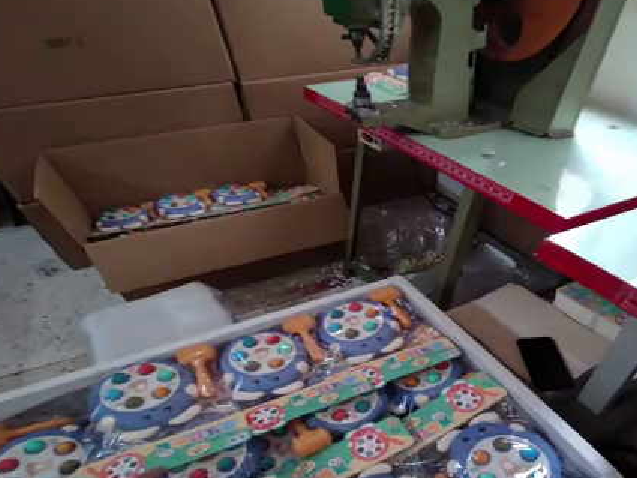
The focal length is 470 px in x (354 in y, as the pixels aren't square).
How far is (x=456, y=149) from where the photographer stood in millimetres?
922

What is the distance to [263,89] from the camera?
165.2cm

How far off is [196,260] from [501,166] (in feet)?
2.791

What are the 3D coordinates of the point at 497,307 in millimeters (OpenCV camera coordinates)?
(428, 218, 1059)

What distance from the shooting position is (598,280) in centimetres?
46.0

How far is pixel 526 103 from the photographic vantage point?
93.9 cm

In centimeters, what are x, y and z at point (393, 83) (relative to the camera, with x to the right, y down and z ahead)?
(20.8, -54.2, 130.5)

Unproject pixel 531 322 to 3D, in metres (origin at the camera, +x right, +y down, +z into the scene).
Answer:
(0.492, 0.257, 1.004)

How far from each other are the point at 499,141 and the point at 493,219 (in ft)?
2.451

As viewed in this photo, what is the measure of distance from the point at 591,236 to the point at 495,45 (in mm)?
725

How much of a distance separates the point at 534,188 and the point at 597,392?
0.478 metres

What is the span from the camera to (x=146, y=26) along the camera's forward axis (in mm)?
1488

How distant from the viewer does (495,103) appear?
1064 mm

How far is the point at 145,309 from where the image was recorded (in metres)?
1.145

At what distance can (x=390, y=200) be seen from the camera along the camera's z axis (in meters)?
1.533

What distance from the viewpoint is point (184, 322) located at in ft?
3.417

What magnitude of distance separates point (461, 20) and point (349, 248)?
0.865 meters
